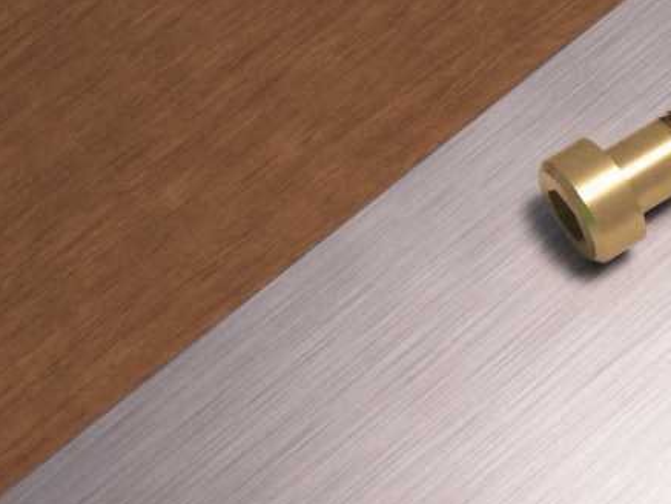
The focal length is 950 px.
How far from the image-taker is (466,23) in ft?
3.777

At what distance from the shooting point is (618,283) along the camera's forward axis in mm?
200

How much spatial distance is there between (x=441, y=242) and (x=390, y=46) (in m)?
0.983

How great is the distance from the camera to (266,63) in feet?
3.945

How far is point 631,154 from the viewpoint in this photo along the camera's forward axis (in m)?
0.190

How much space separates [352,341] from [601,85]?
0.277ft

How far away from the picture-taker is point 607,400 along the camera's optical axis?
190 millimetres

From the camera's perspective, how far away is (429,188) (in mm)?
222

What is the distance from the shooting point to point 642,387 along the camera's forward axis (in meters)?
0.190

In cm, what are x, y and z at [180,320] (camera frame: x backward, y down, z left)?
(-107.6, 7.7, 17.5)

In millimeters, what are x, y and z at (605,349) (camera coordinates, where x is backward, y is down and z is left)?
(-195, 20, -56)

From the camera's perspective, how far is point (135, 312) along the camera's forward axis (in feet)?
3.591
